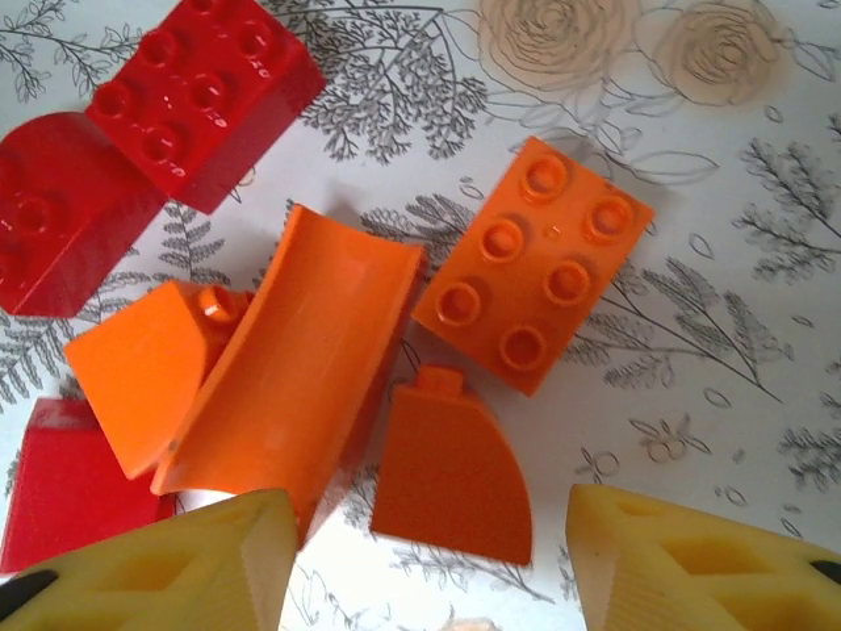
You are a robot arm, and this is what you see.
delta to the legos at (x=532, y=281) (gripper frame): Right: 2.2 centimetres, then up: 3.2 centimetres, then forward: 3.2 centimetres
